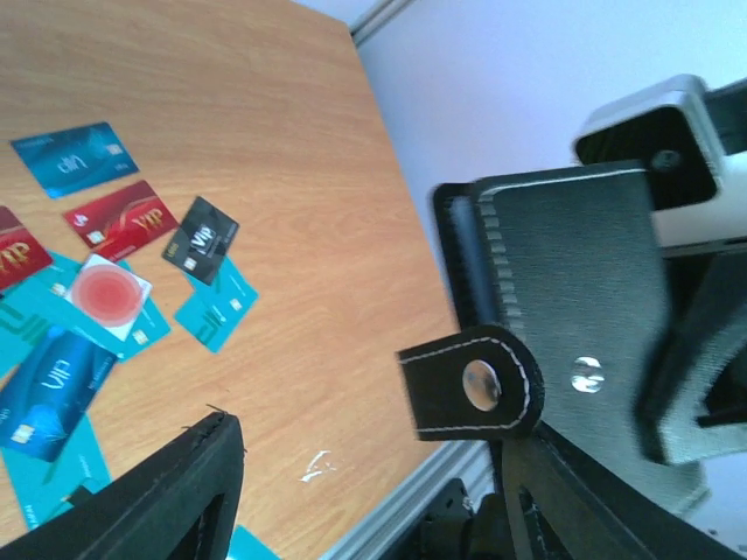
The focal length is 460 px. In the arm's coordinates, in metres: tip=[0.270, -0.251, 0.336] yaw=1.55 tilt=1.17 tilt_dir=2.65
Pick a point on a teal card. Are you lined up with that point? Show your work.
Teal card: at (50, 489)
Spot straight below the gripper: (4, 494)
Gap right in the picture ≈ 0.024 m
Gap up in the picture ≈ 0.004 m
Picture right, in the arm's axes = (cos(yaw), sin(yaw)) = (cos(1.55), sin(1.55)) = (0.021, 1.000)
Picture up, in the arm's axes = (-sin(yaw), cos(yaw)) = (-1.000, 0.021)
Move = gap right · picture right + gap up · picture up = 0.024 · (0.021, 1.000) + 0.004 · (-1.000, 0.021) = (-0.003, 0.024) m
Goal = tip + move = (0.270, -0.251) + (-0.003, 0.024) = (0.267, -0.227) m
Distance to move = √((-0.003)² + 0.024²) = 0.024 m
Lined up (within 0.02 m)? 0.024 ≥ 0.02, so no
